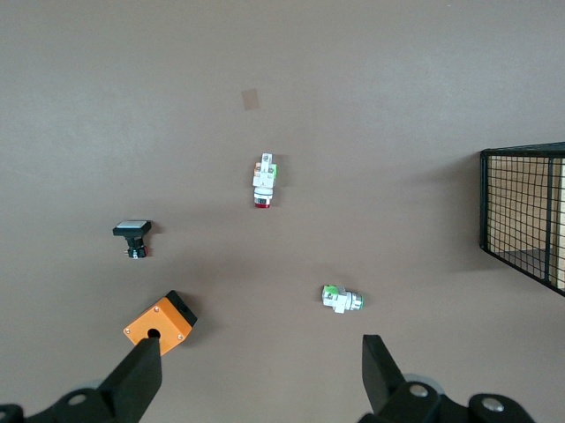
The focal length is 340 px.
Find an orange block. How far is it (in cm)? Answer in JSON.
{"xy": [168, 321], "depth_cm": 53.2}
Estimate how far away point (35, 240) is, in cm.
59.5
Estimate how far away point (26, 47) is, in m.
0.530
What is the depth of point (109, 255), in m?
0.592
